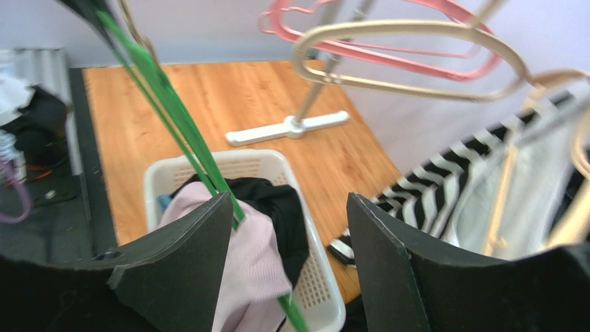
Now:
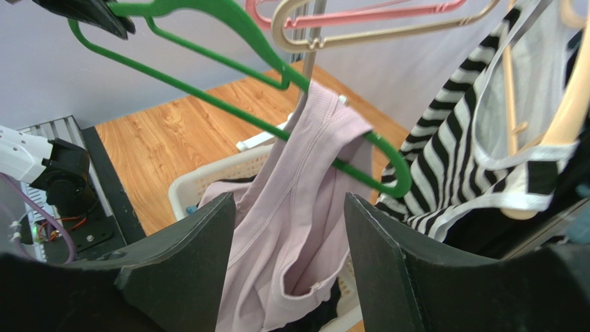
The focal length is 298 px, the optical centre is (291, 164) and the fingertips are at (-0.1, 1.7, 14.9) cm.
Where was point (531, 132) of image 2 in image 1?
[507, 251]
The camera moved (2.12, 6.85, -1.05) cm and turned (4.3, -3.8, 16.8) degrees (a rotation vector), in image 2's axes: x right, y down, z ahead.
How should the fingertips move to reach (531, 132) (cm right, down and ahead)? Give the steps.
In image 1: (507, 251)
Lens distortion: small
With the camera's turn undone = (507, 251) rotated by (-4.3, 3.8, -16.8) degrees = (564, 206)
Parallax in y = 206 − 132 = 74 px
Pixels from centre = 206 − 164 = 42 px
Depth = (focal length × move down − pixels from centre × move ahead) / parallax = (298 × 6.85 − 42 × (-1.05)) / 74 = (2041.3 − (-44.1)) / 74 = 2085.4 / 74 = 28.2 cm
Right of the camera ≈ 23.1 cm
Down from the camera ≈ -3.1 cm
From the fingertips = (right, down, depth) − fingertips = (23.1, -3.1, 28.2) − (-0.1, 1.7, 14.9) = (23.2, -4.8, 13.3) cm
Between the fingers? no
